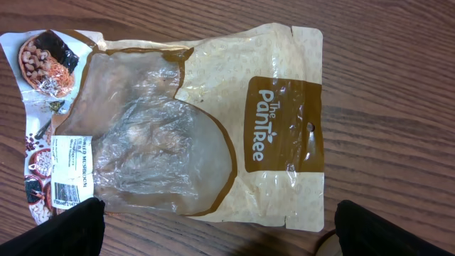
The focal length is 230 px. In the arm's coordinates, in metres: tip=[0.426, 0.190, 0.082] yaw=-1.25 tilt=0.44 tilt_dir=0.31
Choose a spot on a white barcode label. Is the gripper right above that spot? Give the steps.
White barcode label: pixel (72, 178)
Spot straight below the gripper: (225, 178)
Error right in the picture ~ -0.101 m
Error up in the picture ~ 0.001 m
Picture right, in the arm's axes = (cos(yaw), sin(yaw)) = (cos(-1.25), sin(-1.25)) = (0.315, -0.949)
Picture up, in the arm's axes = (-sin(yaw), cos(yaw)) = (0.949, 0.315)
Move = error right * picture right + error up * picture up = -0.101 * (0.315, -0.949) + 0.001 * (0.949, 0.315) = (-0.031, 0.096) m
New position = tip + move = (0.426, 0.190) + (-0.031, 0.096) = (0.395, 0.286) m
Length of the move = sqrt((-0.031)**2 + 0.096**2) = 0.101 m
Lined up (within 0.02 m)? 0.101 >= 0.02, so no
